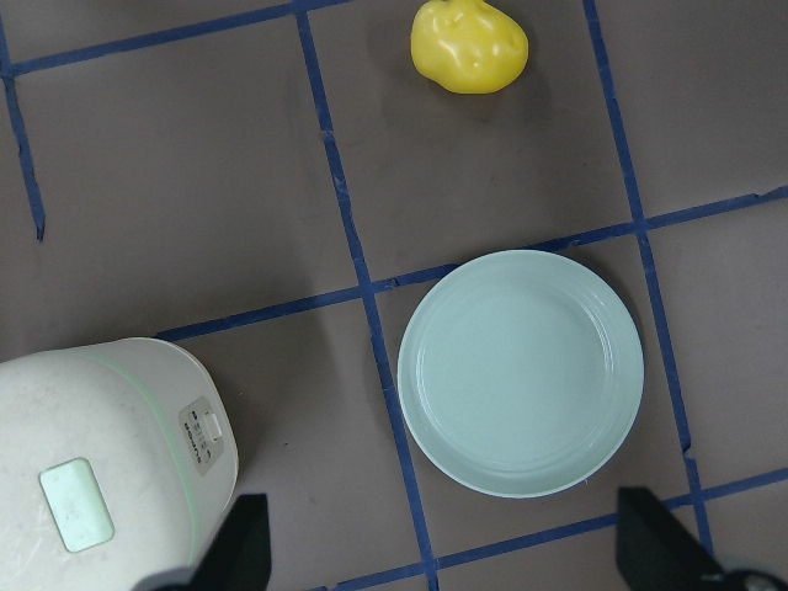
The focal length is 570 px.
How far must the fingertips go to be at the pale green button at (69, 485)?
a: 22 centimetres
b: 44 centimetres
a
